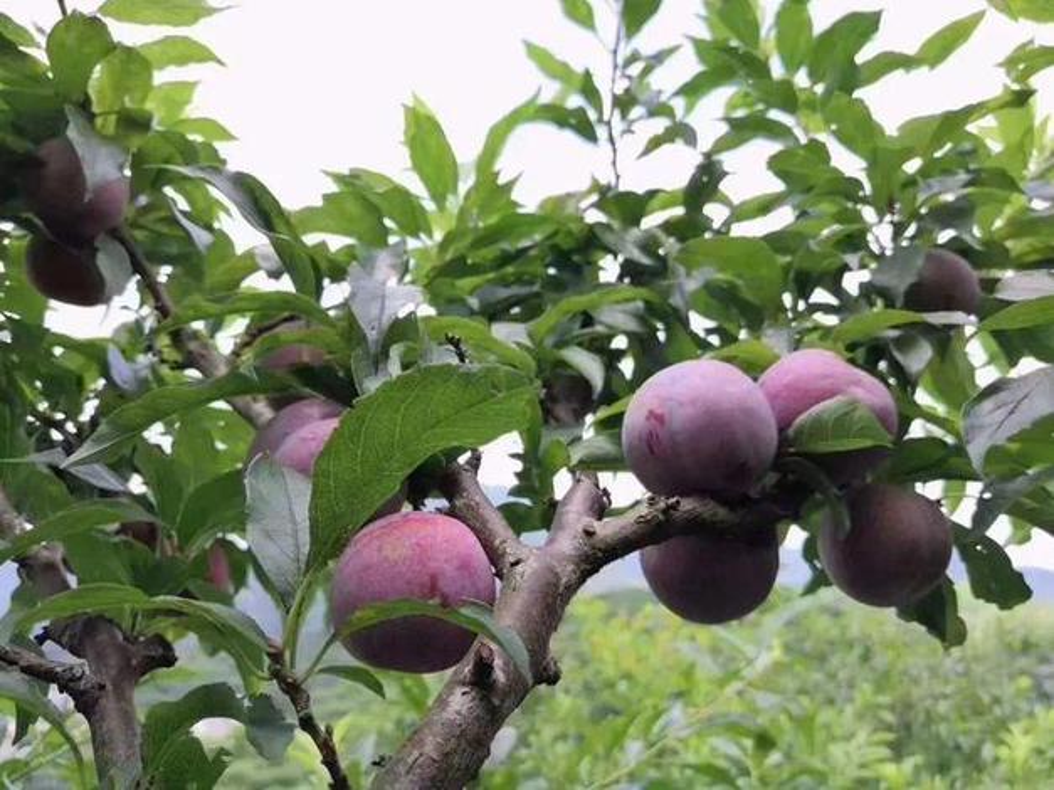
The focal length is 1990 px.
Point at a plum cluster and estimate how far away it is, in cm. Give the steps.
Location: (737, 459)
Edges: (626, 412), (945, 567)
Span in pixels = √((945 - 626)² + (567 - 412)²) = 355 px
Actual span ≈ 12.7 cm
Distance = focal length · actual span / span in pixels = 1990 · 12.7 / 355 = 71.2 cm
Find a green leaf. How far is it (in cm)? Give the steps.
Location: (407, 439)
Edges: (311, 508), (508, 368)
Span in pixels = √((508 - 311)² + (508 - 368)²) = 242 px
Actual span ≈ 7.1 cm
Distance = focal length · actual span / span in pixels = 1990 · 7.1 / 242 = 58.4 cm
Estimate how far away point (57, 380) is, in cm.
87.8
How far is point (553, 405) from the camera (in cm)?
86.2
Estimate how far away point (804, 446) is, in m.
0.69
